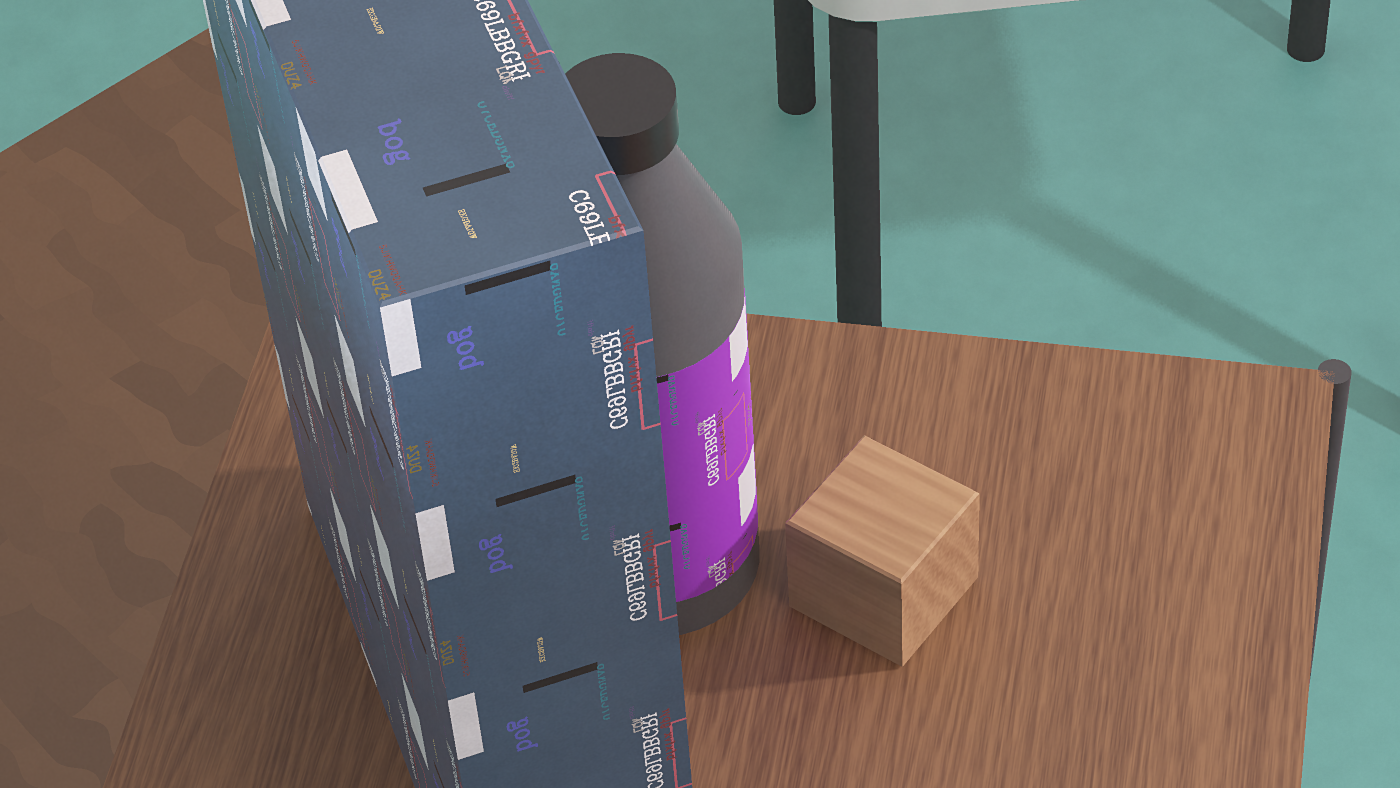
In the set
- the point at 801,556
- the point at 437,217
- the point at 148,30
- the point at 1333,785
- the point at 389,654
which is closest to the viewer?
the point at 437,217

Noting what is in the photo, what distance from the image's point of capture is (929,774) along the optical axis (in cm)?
93.0

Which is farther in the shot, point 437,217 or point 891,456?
point 891,456

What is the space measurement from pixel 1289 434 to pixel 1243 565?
2.02 inches

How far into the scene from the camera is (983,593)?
97.0 cm

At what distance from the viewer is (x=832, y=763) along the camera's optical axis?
36.76 inches

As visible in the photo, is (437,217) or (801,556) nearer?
(437,217)

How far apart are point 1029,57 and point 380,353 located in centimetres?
191.3

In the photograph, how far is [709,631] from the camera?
966 mm

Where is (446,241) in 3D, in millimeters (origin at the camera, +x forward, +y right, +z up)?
(698, -51, 31)

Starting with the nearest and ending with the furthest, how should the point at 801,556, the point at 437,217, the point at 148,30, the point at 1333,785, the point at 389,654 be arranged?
the point at 437,217
the point at 389,654
the point at 801,556
the point at 1333,785
the point at 148,30

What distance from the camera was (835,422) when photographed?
101.5cm

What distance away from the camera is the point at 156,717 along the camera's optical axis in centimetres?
95.5

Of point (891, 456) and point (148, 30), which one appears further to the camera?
point (148, 30)

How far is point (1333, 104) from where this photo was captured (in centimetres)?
253.3

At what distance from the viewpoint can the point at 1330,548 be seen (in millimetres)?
2257

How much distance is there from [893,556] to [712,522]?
1.96 inches

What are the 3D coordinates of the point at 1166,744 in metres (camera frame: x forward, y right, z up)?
(0.932, 0.125, -0.094)

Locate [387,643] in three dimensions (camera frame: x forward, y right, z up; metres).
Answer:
(0.887, -0.080, -0.064)

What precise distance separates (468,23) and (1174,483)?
0.330 metres

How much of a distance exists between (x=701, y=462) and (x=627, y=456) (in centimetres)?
17.1

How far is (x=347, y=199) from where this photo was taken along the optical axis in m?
0.707
